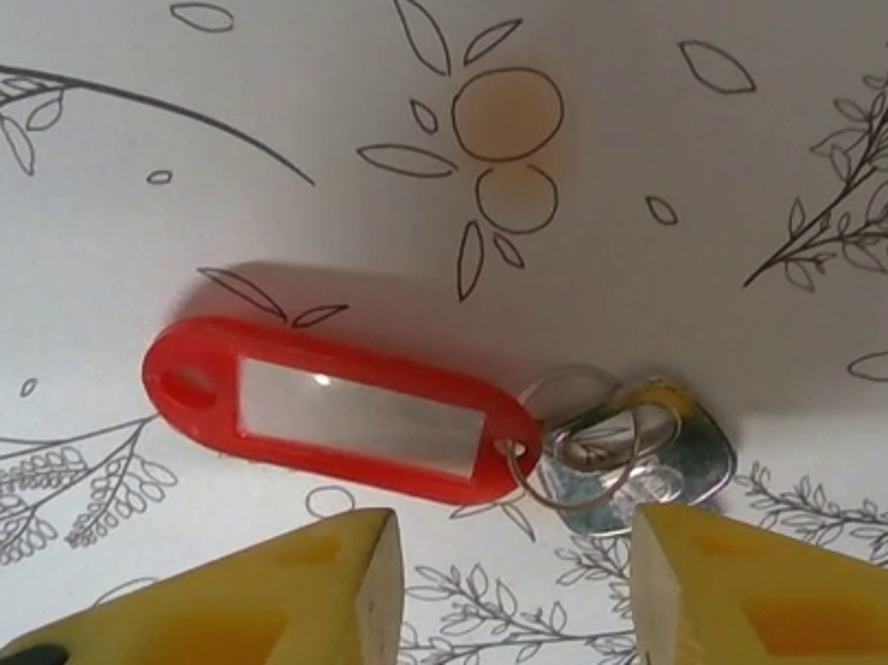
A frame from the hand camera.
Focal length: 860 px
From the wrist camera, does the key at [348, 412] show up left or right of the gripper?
left
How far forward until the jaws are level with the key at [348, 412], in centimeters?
1.9
